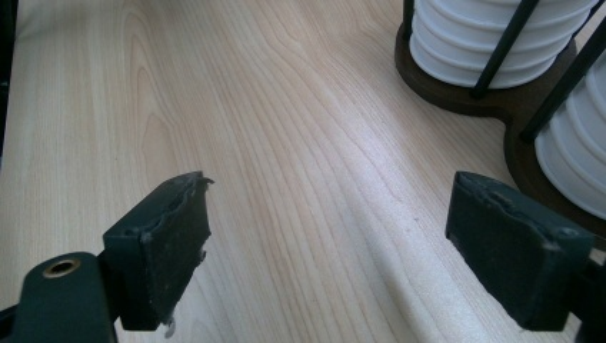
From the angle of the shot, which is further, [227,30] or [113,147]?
[227,30]

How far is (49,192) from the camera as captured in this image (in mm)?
221

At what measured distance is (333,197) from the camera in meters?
0.183

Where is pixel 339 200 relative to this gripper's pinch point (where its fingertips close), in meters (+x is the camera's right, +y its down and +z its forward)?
(0.013, 0.011, 0.069)

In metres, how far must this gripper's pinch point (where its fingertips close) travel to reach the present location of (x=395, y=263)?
0.075

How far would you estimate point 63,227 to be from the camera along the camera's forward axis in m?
0.205

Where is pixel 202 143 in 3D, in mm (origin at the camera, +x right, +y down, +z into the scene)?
(-70, -19, 218)

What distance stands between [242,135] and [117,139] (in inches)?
3.90

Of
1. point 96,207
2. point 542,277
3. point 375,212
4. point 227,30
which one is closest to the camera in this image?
point 542,277

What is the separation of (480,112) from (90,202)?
0.260 metres

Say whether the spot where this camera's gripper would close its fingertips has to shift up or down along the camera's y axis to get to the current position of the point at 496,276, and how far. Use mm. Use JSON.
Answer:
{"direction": "down", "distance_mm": 18}

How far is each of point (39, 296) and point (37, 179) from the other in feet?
0.746

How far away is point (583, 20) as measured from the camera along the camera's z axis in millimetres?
155

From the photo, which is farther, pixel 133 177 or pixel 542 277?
pixel 133 177

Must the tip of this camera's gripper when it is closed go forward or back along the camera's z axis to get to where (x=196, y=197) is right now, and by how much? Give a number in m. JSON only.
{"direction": "back", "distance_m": 0.024}

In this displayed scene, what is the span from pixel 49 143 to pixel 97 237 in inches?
4.15

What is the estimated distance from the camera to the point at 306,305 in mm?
159

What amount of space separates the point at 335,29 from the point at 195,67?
4.67 inches

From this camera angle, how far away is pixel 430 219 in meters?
0.168

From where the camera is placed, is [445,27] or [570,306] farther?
[445,27]

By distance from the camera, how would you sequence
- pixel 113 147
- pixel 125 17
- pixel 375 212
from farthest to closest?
pixel 125 17, pixel 113 147, pixel 375 212

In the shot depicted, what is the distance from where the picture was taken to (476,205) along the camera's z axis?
76 mm

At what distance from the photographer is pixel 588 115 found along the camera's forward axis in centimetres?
12.8

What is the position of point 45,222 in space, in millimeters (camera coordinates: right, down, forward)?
(-175, 35, 209)

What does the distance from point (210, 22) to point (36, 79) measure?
170 mm

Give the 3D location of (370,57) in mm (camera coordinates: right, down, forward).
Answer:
(51, -84, 229)

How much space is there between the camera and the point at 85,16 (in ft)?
1.048
